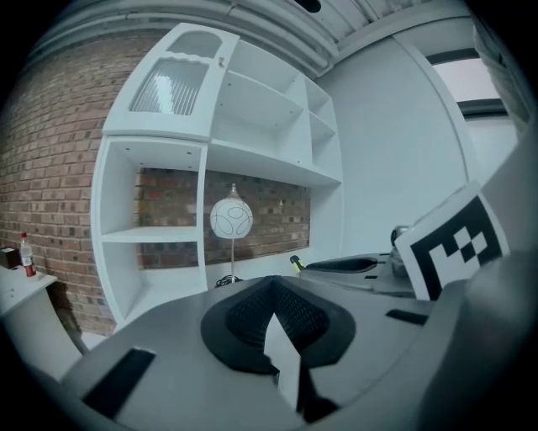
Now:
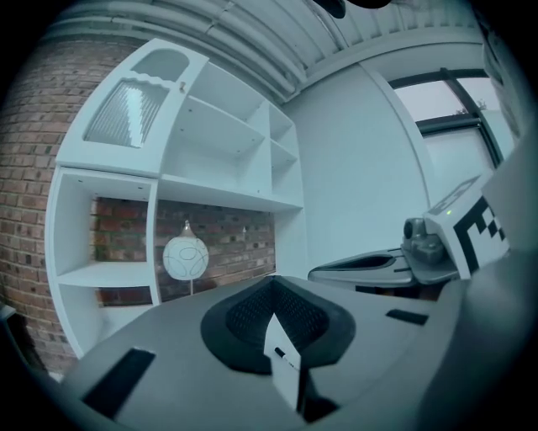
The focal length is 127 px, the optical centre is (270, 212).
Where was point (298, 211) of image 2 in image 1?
[335, 186]
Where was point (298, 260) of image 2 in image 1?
[333, 236]
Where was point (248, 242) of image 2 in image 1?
[284, 215]
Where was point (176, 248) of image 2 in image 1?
[224, 207]
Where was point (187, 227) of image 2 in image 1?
[234, 190]
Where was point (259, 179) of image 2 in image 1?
[299, 150]
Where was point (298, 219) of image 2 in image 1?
[336, 194]
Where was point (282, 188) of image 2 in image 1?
[321, 161]
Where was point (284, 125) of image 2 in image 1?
[321, 98]
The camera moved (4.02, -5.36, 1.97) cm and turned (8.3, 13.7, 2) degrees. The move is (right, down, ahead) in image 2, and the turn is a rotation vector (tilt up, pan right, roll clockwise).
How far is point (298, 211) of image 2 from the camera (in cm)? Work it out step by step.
Same point in image 1: (335, 186)
Lens distortion: small
With the camera's turn undone = (335, 186) rotated by (-8.3, -13.7, -2) degrees = (299, 205)
Disparity in y = 205 - 211 = -6 px, too small to triangulate
Depth ≈ 77.1 cm
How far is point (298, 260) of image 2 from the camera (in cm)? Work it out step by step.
Same point in image 1: (333, 236)
Lens distortion: small
With the camera's turn undone = (333, 236) rotated by (-8.3, -13.7, -2) degrees = (301, 251)
Disparity in y = 251 - 260 = -9 px, too small to triangulate
Depth ≈ 74.6 cm
